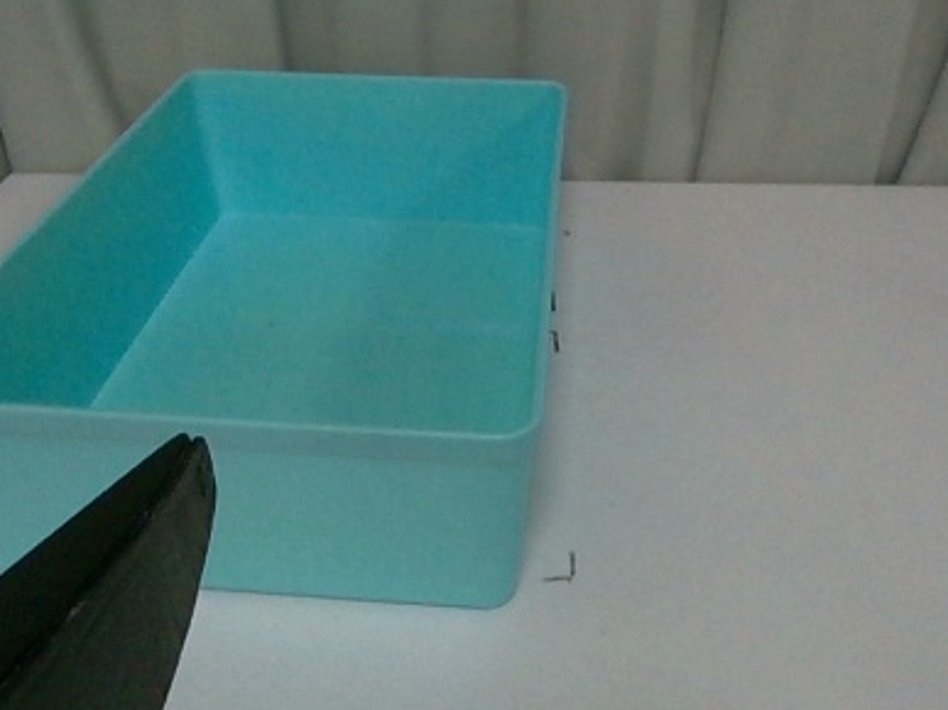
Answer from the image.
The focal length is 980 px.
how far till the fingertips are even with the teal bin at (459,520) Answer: 18.0 cm
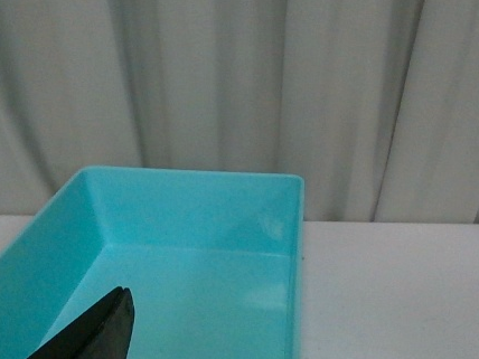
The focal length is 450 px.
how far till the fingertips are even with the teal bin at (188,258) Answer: 32.6 cm
